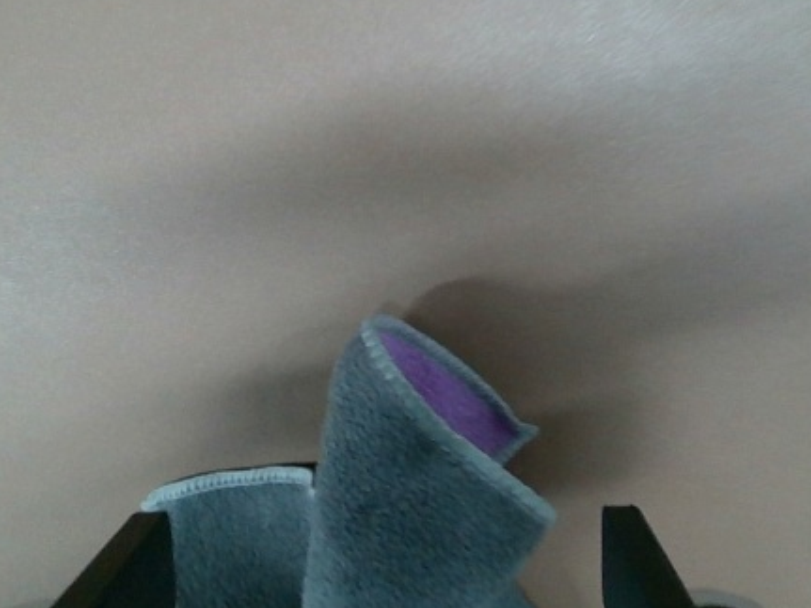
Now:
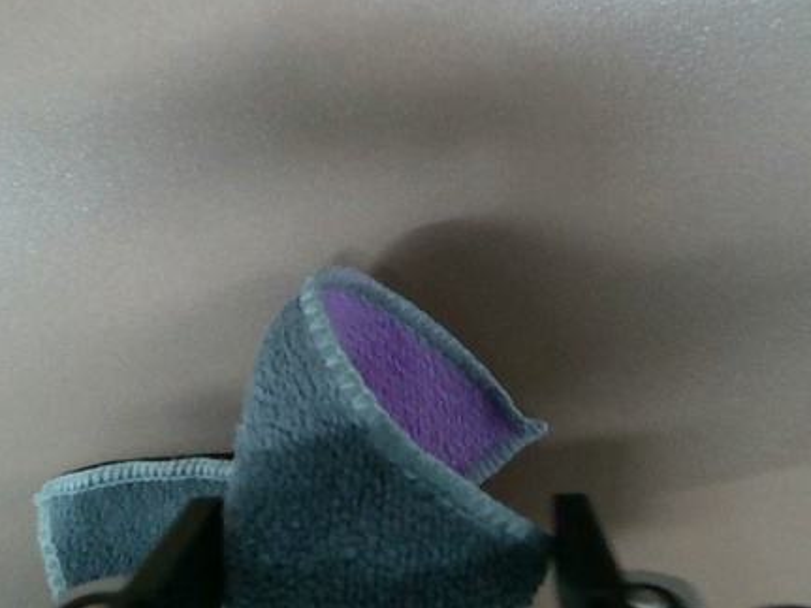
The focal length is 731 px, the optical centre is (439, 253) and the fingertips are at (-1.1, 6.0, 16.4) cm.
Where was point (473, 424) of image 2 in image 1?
[482, 431]
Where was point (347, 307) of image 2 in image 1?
[393, 337]
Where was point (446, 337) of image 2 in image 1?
[460, 365]
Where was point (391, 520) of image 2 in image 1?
[433, 481]
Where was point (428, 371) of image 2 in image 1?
[448, 392]
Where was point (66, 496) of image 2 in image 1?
[169, 500]
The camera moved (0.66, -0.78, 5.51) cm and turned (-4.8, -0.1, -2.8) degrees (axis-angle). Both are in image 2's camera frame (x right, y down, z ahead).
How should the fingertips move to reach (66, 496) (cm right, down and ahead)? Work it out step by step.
Same point in image 1: (169, 500)
Lens distortion: small
Corrected for the turn = (169, 500) rotated by (4.8, 0.1, 2.8) degrees = (167, 420)
Disparity in x = 167 − 66 = 101 px
Pixels from centre = 167 − 439 = -272 px
Depth = (focal length × move right − pixels from centre × move ahead) ÷ disparity = (731 × 0.66 − (-272) × 5.51) ÷ 101 = (482.46 − (-1498.72)) ÷ 101 = 1981.18 ÷ 101 = 19.6 cm
Right of the camera = (x − centre x) × depth ÷ focal length = (66 − 439) × 19.6 ÷ 731 = -10.0 cm
Down from the camera = (y − centre y) × depth ÷ focal length = (496 − 253) × 19.6 ÷ 731 = 6.5 cm
From the fingertips = (right, down, depth) − fingertips = (-10.0, 6.5, 19.6) − (-1.1, 6.0, 16.4) = (-8.9, 0.5, 3.2) cm
Between the fingers? no
